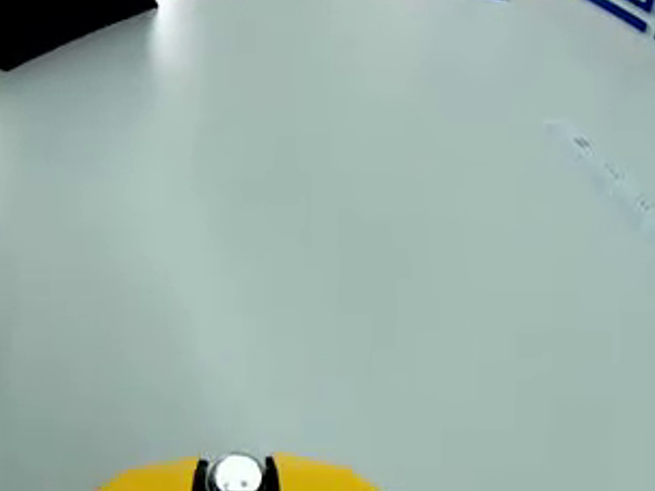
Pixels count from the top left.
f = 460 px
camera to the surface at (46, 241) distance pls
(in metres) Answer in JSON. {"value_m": 0.208}
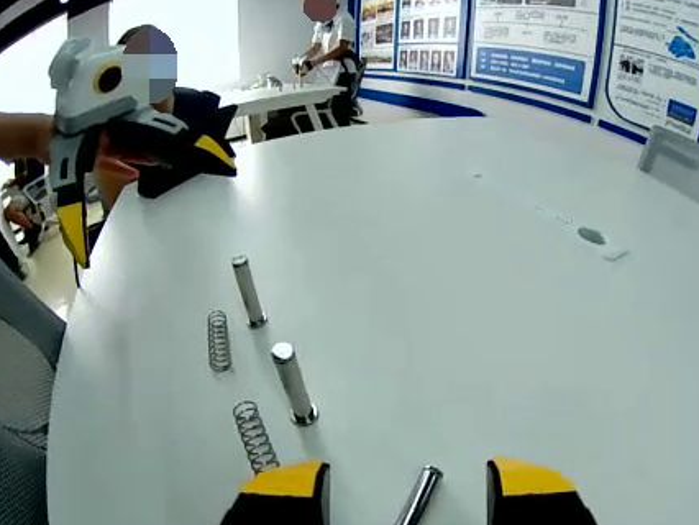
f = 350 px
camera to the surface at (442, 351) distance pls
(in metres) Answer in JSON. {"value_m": 0.223}
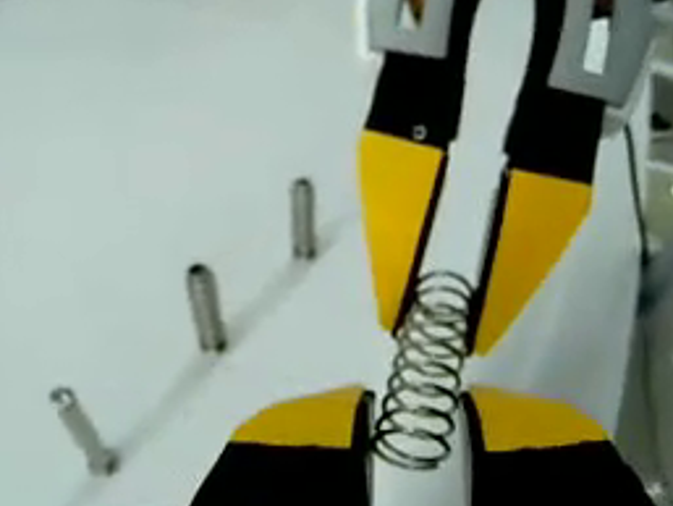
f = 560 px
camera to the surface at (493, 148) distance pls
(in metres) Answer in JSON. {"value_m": 0.486}
